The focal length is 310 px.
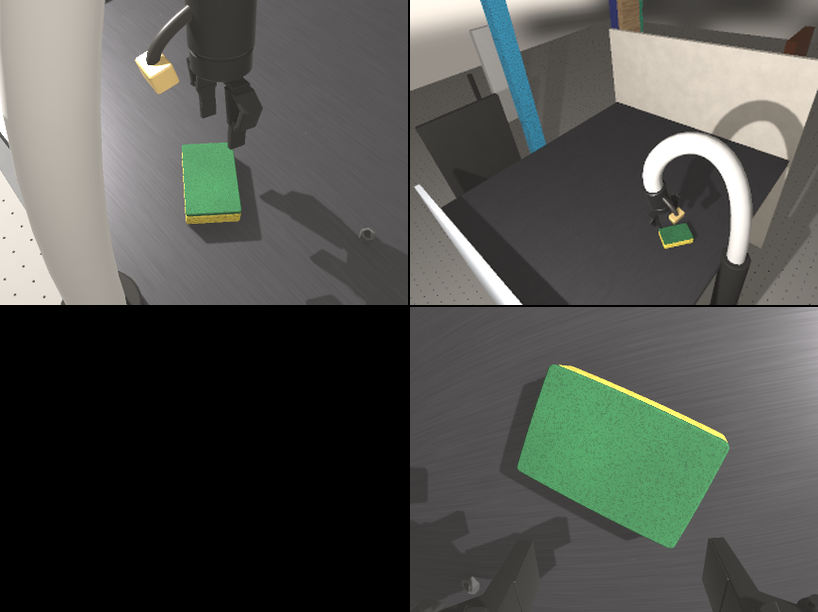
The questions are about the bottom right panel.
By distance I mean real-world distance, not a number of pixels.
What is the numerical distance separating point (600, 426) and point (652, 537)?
0.07m

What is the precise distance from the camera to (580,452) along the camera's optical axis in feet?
0.55

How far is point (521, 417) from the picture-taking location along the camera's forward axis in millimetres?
202

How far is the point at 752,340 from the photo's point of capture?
0.15 metres

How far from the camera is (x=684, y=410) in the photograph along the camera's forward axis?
0.565ft

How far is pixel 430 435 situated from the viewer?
230 millimetres

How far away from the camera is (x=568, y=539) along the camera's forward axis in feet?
0.71

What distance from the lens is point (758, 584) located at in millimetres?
186

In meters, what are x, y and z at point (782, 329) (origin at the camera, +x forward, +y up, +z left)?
(0.145, 0.074, -0.095)

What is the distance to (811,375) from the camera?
147 millimetres

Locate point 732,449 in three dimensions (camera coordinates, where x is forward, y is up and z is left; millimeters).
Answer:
(170, 5, -69)

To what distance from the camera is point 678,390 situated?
170mm

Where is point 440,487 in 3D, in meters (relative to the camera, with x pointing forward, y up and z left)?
(0.241, -0.025, 0.154)
